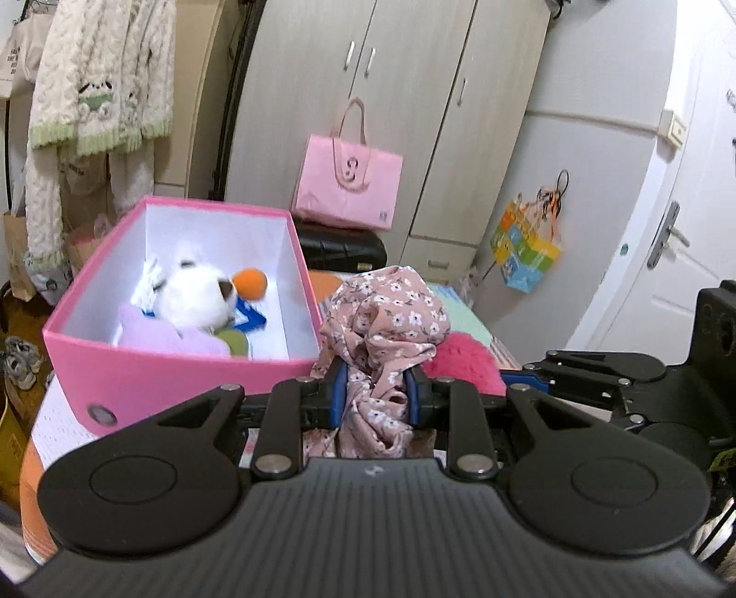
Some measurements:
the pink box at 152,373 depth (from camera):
171 millimetres
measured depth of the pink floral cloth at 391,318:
135 millimetres
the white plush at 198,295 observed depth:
271 millimetres
